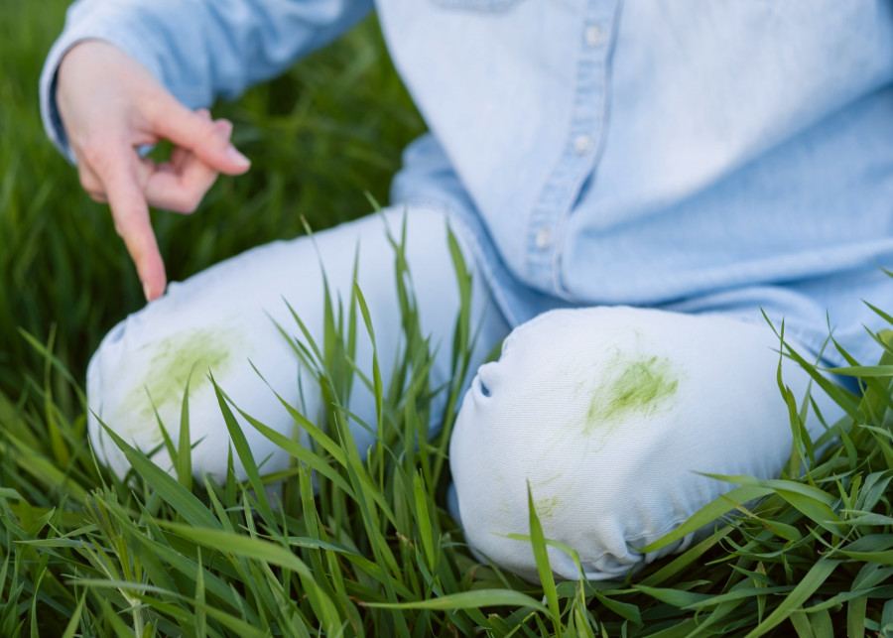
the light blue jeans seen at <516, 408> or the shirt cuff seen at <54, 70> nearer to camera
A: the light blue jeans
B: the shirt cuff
A

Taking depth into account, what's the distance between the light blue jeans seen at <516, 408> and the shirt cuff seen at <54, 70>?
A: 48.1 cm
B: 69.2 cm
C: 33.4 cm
C

